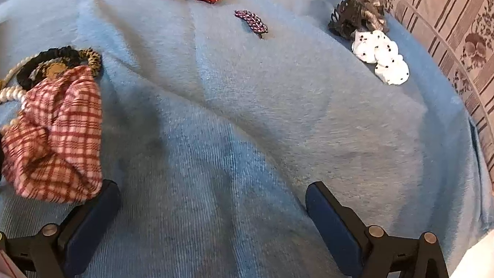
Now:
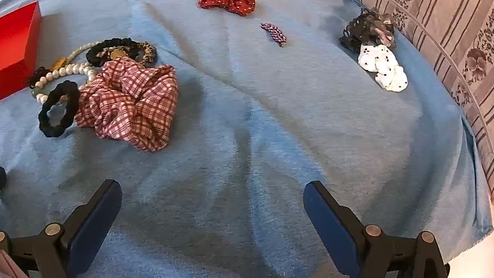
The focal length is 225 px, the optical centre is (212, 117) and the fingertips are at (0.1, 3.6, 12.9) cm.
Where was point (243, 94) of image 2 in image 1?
[218, 118]
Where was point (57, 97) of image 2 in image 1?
out of view
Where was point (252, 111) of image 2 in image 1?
[232, 144]
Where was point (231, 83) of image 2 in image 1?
[200, 98]
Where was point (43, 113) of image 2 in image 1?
out of view
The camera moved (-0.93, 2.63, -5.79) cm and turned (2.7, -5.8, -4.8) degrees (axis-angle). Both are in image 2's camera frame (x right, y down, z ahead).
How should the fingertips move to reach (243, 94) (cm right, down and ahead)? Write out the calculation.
In image 1: (218, 118)
Lens distortion: small
Without the rotation = (218, 118) rotated by (-2.7, 5.8, 4.8) degrees = (240, 130)
Parallax in y = 130 − 94 = 36 px
Pixels from centre = 130 − 117 = 13 px
Depth = (focal length × move down − pixels from centre × move ahead) ÷ parallax = (225 × 2.63 − 13 × (-5.79)) ÷ 36 = (591.75 − (-75.27)) ÷ 36 = 667.02 ÷ 36 = 18.5 cm
Right of the camera = (x − centre x) × depth ÷ focal length = (243 − 212) × 18.5 ÷ 225 = 2.5 cm
Down from the camera = (y − centre y) × depth ÷ focal length = (94 − 117) × 18.5 ÷ 225 = -1.9 cm
From the fingertips = (right, down, depth) − fingertips = (2.5, -1.9, 18.5) − (0.1, 3.6, 12.9) = (2.4, -5.5, 5.6) cm
Between the fingers? no
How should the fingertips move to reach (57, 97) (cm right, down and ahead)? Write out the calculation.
In image 1: out of view, so can't triangulate
Depth by eye ≈ 17.4 cm
Right of the camera ≈ -14.5 cm
Down from the camera ≈ -1.8 cm
From the fingertips = (right, down, depth) − fingertips = (-14.5, -1.8, 17.4) − (0.1, 3.6, 12.9) = (-14.6, -5.4, 4.5) cm
Between the fingers? no
